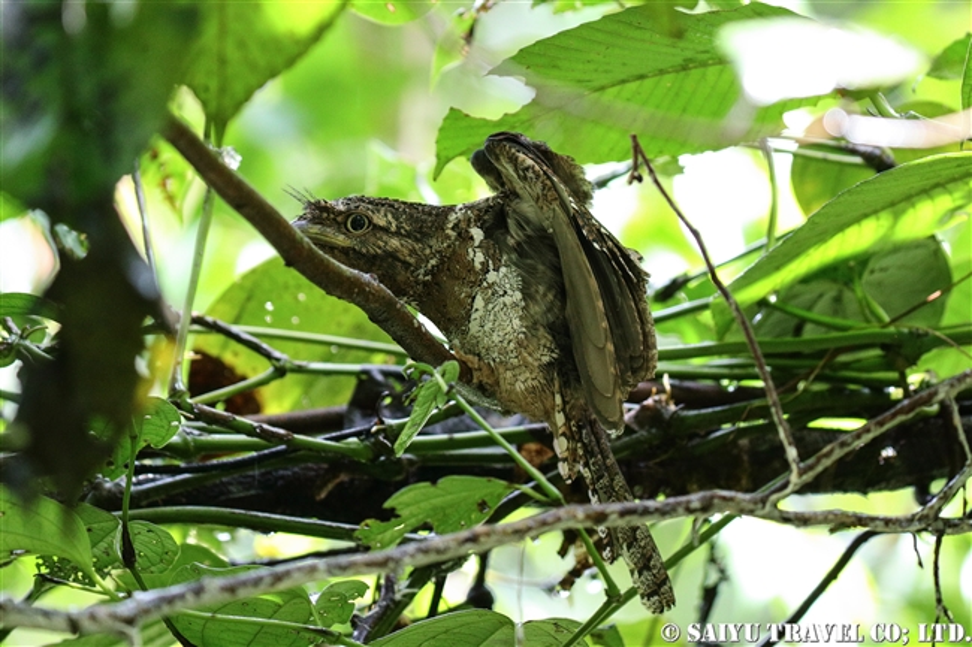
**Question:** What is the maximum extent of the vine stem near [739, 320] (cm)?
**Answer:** My estimate is 13.0 cm.

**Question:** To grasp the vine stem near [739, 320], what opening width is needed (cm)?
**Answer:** 0.3 cm wide.

